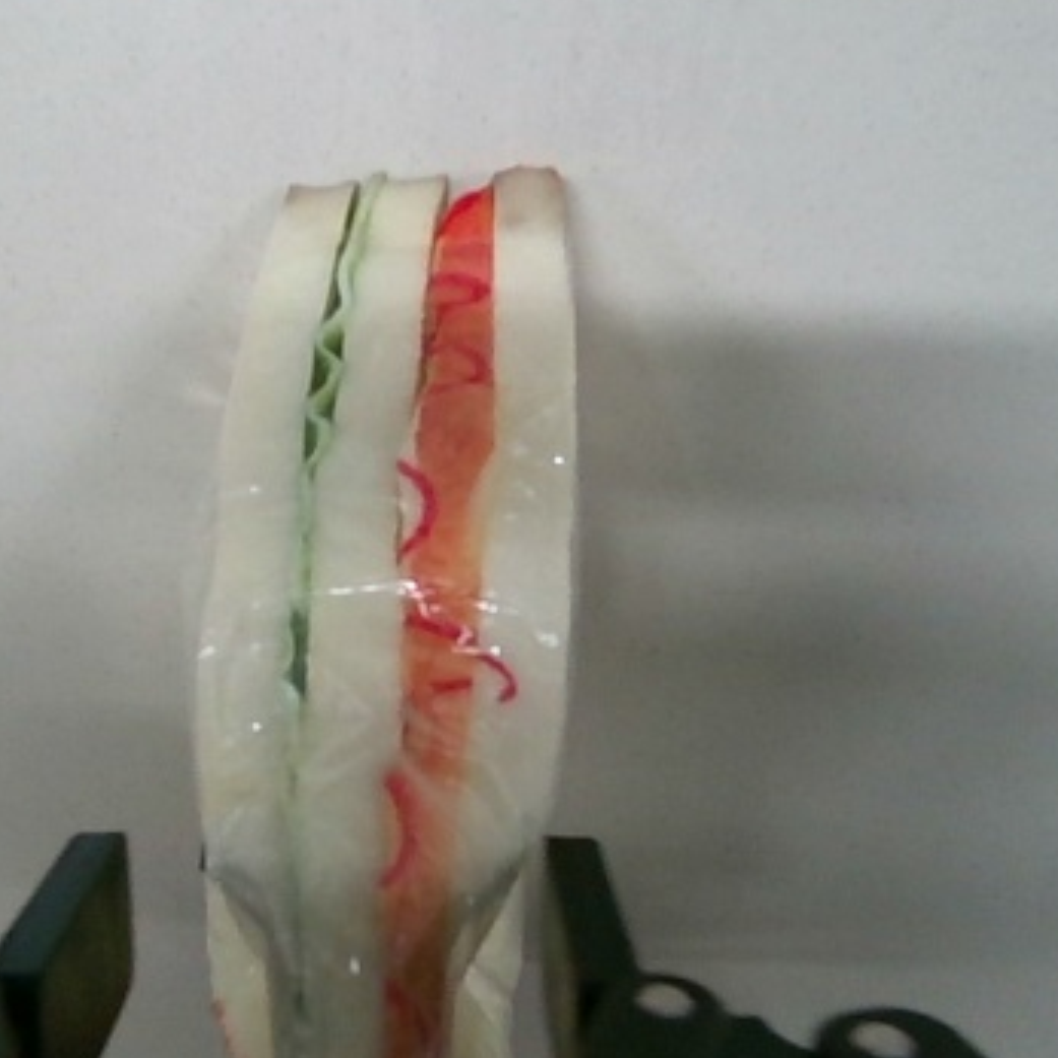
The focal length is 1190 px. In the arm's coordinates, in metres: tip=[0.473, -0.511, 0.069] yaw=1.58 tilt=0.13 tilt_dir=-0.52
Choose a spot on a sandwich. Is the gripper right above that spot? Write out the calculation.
Sandwich: at (394, 675)
Spot straight below the gripper: (341, 885)
Error right in the image: about 0.009 m
Error up in the image: about 0.036 m
Image right, in the arm's axes = (cos(yaw), sin(yaw)) = (cos(1.58), sin(1.58)) = (-0.009, 1.000)
Image up, in the arm's axes = (-sin(yaw), cos(yaw)) = (-1.000, -0.009)
Move = error right * image right + error up * image up = 0.009 * (-0.009, 1.000) + 0.036 * (-1.000, -0.009) = (-0.036, 0.009) m
Goal = tip + move = (0.473, -0.511) + (-0.036, 0.009) = (0.437, -0.502) m
Distance to move = sqrt((-0.036)^2 + 0.009^2) = 0.037 m
Lined up (within 0.02 m)? 0.037 >= 0.02, so no
